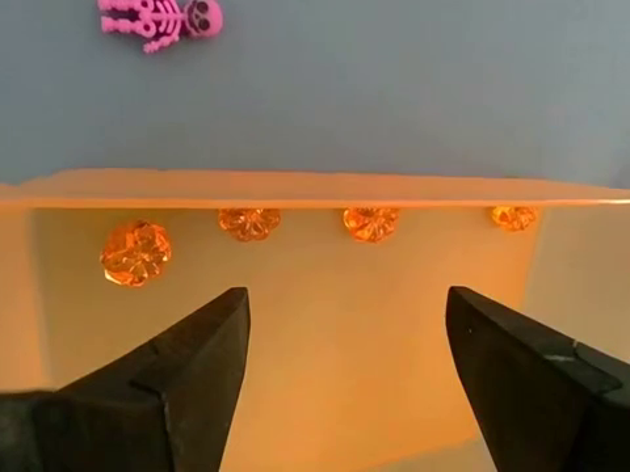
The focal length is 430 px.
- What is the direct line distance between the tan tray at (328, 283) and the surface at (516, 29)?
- 5.4 inches
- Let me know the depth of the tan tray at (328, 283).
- 7.5 inches
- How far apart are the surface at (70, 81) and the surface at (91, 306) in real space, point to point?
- 3.1 inches
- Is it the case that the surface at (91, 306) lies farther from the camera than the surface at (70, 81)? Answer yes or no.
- yes
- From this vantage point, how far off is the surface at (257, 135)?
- 6.2 inches
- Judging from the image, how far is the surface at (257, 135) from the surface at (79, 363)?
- 4.3 inches
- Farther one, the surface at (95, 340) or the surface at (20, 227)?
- the surface at (95, 340)
